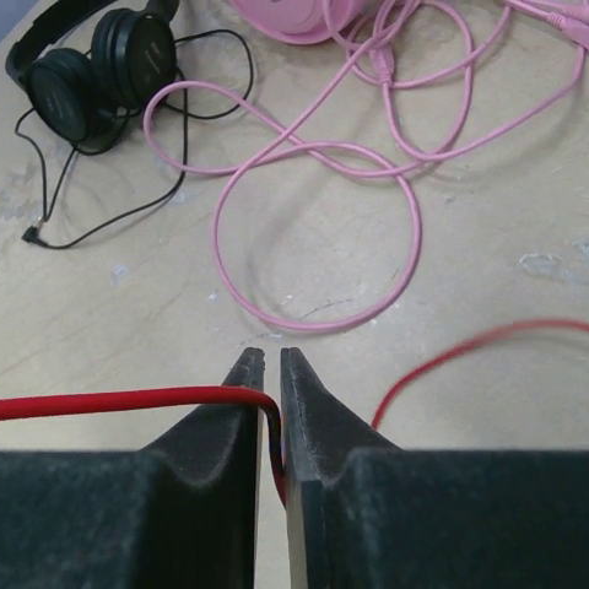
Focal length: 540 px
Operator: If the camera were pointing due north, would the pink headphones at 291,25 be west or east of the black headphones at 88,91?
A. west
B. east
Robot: B
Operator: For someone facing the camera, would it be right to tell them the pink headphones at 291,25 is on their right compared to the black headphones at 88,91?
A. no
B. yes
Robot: A
